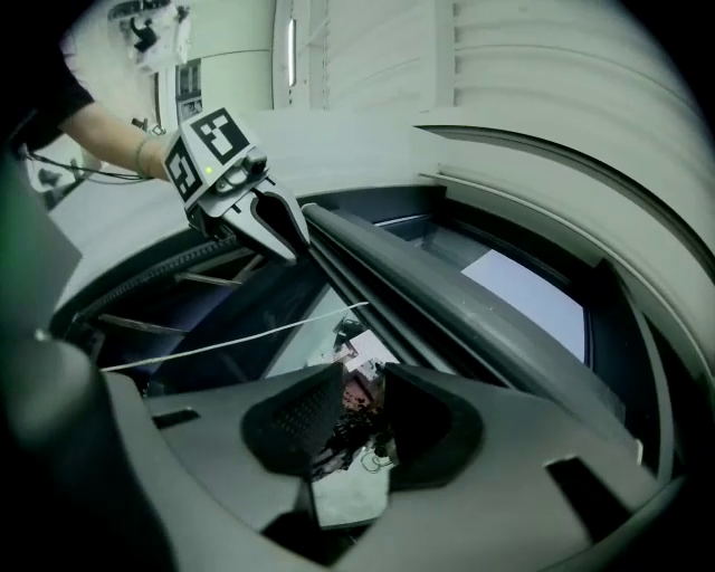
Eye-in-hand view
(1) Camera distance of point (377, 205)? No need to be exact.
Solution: 59 cm, roughly.
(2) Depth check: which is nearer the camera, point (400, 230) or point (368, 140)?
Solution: That's point (368, 140).
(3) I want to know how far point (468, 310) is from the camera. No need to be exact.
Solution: Its depth is about 15 cm.
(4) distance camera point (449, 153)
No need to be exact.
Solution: I'd estimate 65 cm.
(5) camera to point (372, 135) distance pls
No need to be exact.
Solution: 45 cm, roughly.
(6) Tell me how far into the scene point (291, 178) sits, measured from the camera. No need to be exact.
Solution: Looks like 41 cm.
